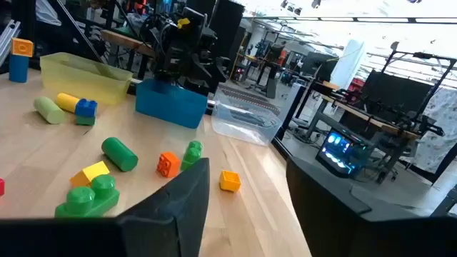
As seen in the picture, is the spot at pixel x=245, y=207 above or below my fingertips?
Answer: below
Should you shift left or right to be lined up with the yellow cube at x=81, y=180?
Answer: left
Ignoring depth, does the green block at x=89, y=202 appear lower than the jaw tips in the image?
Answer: yes
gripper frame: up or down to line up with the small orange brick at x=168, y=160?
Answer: down
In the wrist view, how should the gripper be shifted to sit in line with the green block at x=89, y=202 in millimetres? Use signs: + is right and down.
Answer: (-156, 107)
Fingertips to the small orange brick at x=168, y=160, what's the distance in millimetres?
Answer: 293
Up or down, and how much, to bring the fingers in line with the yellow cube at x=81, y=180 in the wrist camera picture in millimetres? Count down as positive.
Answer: 105
